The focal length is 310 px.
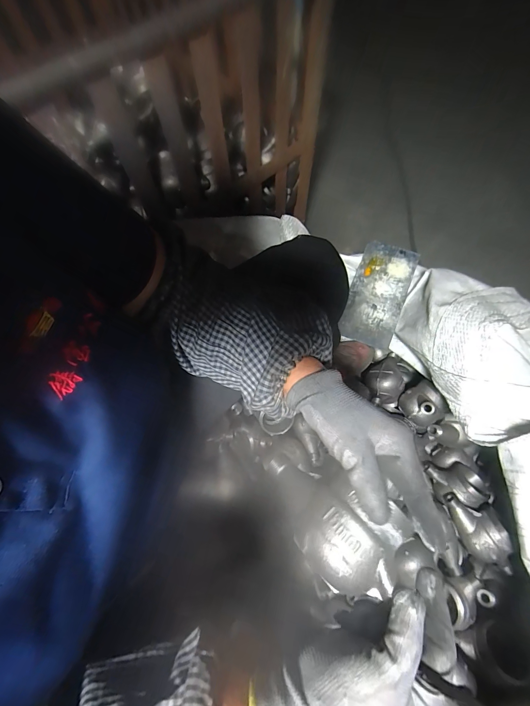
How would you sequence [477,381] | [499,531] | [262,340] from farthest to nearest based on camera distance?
[499,531] → [477,381] → [262,340]

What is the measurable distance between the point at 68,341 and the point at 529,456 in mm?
627

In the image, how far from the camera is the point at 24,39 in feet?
0.98

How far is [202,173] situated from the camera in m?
0.69

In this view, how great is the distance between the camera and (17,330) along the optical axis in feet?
0.55

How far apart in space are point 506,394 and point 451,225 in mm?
981

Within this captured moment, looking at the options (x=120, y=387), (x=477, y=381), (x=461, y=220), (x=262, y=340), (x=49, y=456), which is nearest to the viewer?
(x=49, y=456)

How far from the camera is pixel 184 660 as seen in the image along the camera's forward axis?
0.24m

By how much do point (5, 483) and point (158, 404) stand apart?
126mm

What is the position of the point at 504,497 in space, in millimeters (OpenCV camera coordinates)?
(477, 287, 617)

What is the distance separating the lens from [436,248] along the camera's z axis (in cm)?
127.8

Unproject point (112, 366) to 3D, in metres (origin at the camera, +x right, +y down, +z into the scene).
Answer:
(-0.104, 0.009, 0.212)

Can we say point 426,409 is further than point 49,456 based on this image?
Yes

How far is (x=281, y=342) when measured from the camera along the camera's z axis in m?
0.27

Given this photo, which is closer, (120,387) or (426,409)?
(120,387)

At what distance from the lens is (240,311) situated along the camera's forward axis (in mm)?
298

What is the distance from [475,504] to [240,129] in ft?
3.52

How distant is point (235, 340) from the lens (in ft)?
0.95

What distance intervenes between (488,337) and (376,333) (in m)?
0.21

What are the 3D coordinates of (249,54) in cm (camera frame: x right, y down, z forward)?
(-2.8, -54.2, 56.2)

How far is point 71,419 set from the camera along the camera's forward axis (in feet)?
0.64

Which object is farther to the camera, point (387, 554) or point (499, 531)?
point (499, 531)

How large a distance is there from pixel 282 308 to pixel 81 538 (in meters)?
0.23
